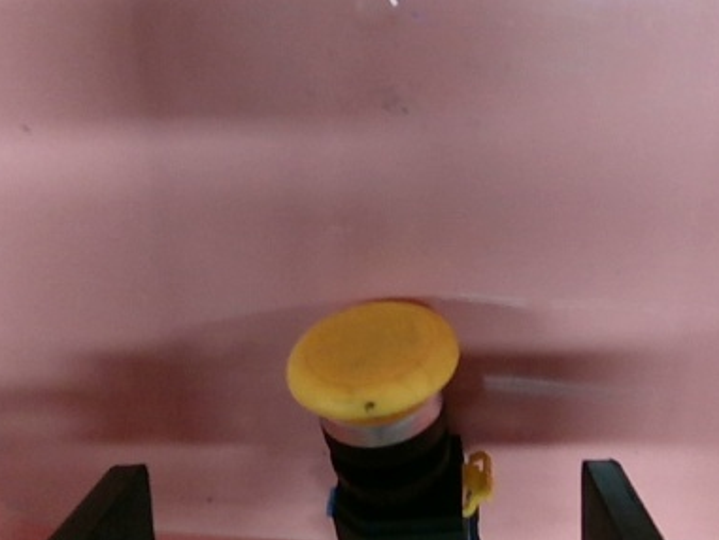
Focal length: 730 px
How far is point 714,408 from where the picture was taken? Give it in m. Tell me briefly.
Point 714,408 has a depth from the camera of 0.185m.
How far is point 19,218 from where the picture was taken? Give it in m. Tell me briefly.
Point 19,218 has a depth from the camera of 0.187m.
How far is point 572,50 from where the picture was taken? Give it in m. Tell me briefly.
Point 572,50 has a depth from the camera of 0.151m.
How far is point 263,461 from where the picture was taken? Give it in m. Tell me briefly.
Point 263,461 has a depth from the camera of 0.211m.
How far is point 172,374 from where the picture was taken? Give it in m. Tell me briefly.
Point 172,374 has a depth from the camera of 0.202m.
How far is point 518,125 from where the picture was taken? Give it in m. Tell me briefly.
Point 518,125 has a depth from the camera of 0.160m.
